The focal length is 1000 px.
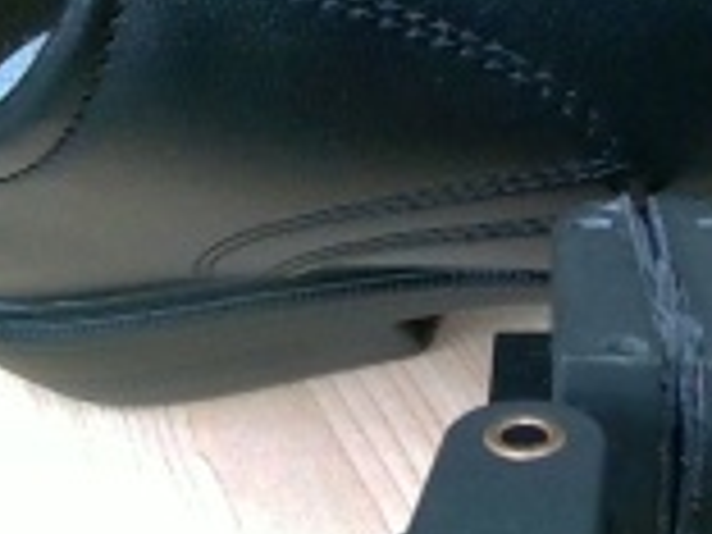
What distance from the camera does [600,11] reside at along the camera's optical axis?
0.315ft

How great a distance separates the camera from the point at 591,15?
9.7 centimetres

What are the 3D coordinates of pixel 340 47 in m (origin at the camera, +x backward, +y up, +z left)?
(-0.110, 0.024, 0.001)

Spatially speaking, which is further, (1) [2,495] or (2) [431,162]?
(1) [2,495]

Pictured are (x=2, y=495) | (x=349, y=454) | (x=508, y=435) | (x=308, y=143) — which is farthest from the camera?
(x=2, y=495)

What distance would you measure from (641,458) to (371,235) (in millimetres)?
56

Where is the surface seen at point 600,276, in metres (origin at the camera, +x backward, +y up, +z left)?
(-0.085, -0.001, -0.021)

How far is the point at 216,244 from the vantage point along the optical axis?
13.4 centimetres

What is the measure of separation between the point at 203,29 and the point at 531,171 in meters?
0.035

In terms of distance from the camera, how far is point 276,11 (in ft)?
0.310

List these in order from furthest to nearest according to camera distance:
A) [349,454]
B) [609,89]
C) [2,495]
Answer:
[2,495], [349,454], [609,89]

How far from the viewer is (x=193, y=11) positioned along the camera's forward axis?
96 mm

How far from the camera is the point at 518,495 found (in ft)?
0.210

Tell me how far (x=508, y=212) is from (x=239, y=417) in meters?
0.089

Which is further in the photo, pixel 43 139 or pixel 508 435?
pixel 43 139

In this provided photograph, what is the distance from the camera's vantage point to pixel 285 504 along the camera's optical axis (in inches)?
6.84

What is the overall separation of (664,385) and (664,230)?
0.070 ft

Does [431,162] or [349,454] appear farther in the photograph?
[349,454]

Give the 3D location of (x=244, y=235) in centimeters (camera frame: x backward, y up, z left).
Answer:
(-13.0, 0.4, 1.3)

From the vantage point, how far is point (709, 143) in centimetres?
9.4

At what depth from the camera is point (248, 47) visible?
9.8cm

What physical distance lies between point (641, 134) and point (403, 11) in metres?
0.026
